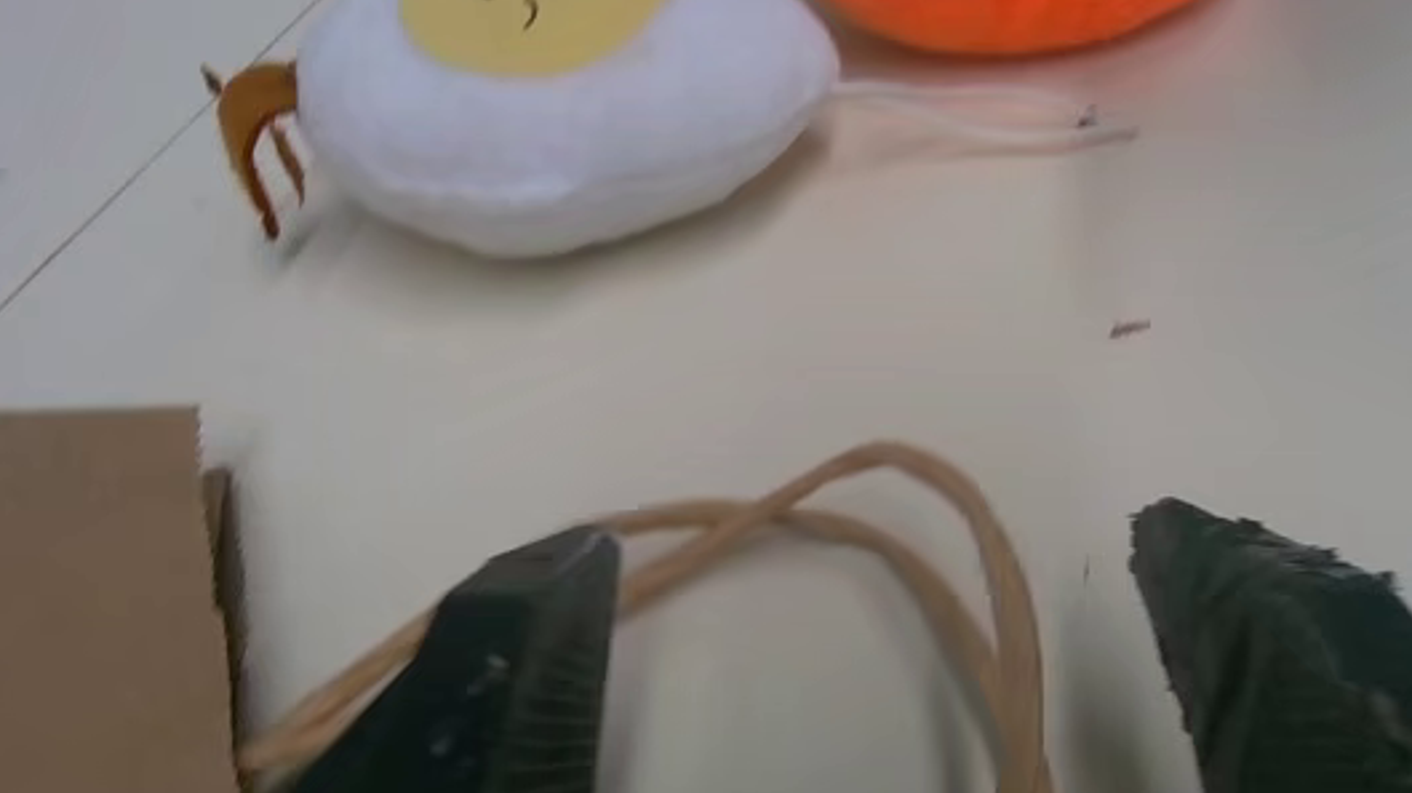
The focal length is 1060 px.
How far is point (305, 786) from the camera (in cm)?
6.5
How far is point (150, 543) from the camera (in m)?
0.136
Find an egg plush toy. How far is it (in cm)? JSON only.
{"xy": [527, 94], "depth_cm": 16.3}
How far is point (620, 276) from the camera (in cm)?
19.2
